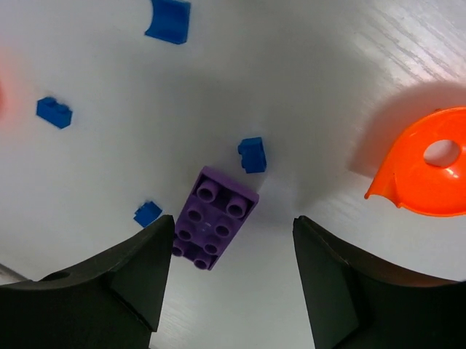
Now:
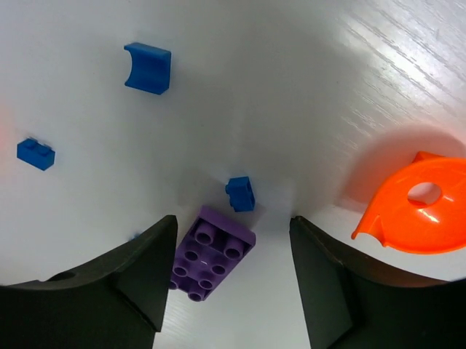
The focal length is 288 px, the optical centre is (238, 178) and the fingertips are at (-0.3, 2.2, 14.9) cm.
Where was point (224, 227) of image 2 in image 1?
[228, 185]
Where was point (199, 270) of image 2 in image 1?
[204, 234]
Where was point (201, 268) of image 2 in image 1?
[205, 232]
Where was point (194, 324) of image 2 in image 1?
[200, 303]
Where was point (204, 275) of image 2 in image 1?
[209, 238]
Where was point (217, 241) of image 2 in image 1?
[219, 199]
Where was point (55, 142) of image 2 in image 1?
[73, 100]
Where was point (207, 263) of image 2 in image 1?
[210, 224]
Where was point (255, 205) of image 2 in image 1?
[267, 169]
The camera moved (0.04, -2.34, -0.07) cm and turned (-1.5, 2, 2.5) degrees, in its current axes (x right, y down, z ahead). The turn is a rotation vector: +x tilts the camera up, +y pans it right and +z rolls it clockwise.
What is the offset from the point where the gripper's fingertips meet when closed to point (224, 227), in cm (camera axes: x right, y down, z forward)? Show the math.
Match in image 1: (228, 185)
Lens distortion: small
With the camera's turn undone = (228, 185) rotated by (1.5, -2, -2.5) degrees = (218, 178)
Shift in y = 178 - 227 = -49 px
Pixels from centre = 178 - 178 = 0 px
Depth = (focal length × move down - pixels from centre × move ahead) / shift = (288 × (-2.34) - 0 × (-0.07)) / (-49) = (-673.92 - 0) / (-49) = -673.92 / (-49) = 13.8 cm
Right of the camera = (x - centre x) × depth / focal length = (224 - 238) × 13.8 / 288 = -0.7 cm
Down from the camera = (y - centre y) × depth / focal length = (227 - 178) × 13.8 / 288 = 2.3 cm
Offset = (right, down, depth) - fingertips = (-0.7, 2.3, 13.8) - (-0.3, 2.2, 14.9) = (-0.4, 0.1, -1.1) cm
Would the fingertips close on that exact spot? yes
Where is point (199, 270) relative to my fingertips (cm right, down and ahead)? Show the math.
Match in image 1: (204, 234)
Lens distortion: small
With the camera's turn undone = (204, 234) rotated by (1.5, -2, -2.5) degrees = (196, 228)
Shift in y = 228 - 270 = -42 px
Pixels from centre = 228 - 178 = 50 px
Depth = (focal length × move down - pixels from centre × move ahead) / shift = (288 × (-2.34) - 50 × (-0.07)) / (-42) = (-673.92 - (-3.5)) / (-42) = -670.42 / (-42) = 16.0 cm
Right of the camera = (x - centre x) × depth / focal length = (199 - 238) × 16.0 / 288 = -2.2 cm
Down from the camera = (y - centre y) × depth / focal length = (270 - 178) × 16.0 / 288 = 5.1 cm
Offset = (right, down, depth) - fingertips = (-2.2, 5.1, 16.0) - (-0.3, 2.2, 14.9) = (-1.9, 2.9, 1.1) cm
Would the fingertips close on that exact spot? no
